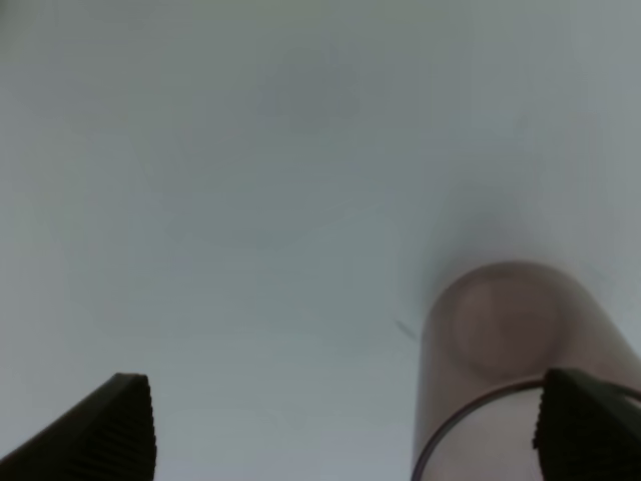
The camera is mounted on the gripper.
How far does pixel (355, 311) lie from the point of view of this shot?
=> Roughly 0.221 m from the viewpoint.
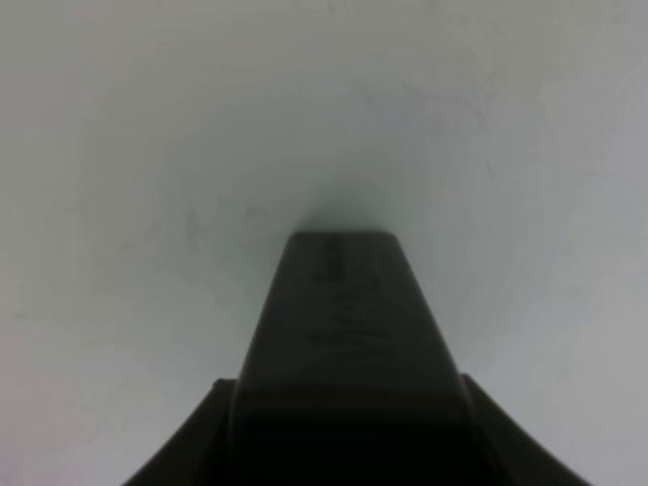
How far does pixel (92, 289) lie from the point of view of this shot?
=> Roughly 0.169 m from the viewpoint.
